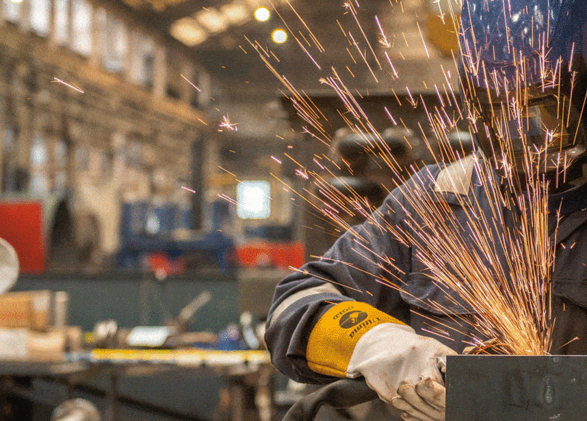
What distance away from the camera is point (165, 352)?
5531mm

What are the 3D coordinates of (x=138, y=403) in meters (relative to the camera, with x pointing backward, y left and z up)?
(-6.29, 1.03, -1.29)

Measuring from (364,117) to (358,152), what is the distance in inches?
8.3

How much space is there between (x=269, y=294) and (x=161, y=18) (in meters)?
15.6

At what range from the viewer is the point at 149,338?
5727 mm

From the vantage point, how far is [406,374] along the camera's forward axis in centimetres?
131

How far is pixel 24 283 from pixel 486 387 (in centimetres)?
629

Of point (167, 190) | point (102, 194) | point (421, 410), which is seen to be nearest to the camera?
point (421, 410)

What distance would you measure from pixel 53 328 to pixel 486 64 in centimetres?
521

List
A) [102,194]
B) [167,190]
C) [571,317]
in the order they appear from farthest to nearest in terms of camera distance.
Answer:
[167,190]
[102,194]
[571,317]

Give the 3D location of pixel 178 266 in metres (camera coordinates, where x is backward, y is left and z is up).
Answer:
(-12.52, 1.52, -0.74)

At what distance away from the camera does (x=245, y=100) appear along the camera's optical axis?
29.2 metres

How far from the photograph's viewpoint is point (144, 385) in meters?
6.31

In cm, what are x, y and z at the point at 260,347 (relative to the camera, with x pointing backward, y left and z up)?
(-550, 19, -80)

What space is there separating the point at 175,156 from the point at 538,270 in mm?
23202

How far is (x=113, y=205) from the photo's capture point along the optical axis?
15009 millimetres

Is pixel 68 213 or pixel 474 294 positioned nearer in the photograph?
pixel 474 294

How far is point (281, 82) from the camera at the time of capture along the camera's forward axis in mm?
3319

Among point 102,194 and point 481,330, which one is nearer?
point 481,330

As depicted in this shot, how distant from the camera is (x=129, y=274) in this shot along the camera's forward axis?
22.7ft

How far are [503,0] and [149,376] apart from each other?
4927 mm

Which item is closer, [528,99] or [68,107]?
[528,99]

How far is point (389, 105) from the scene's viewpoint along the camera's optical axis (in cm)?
323
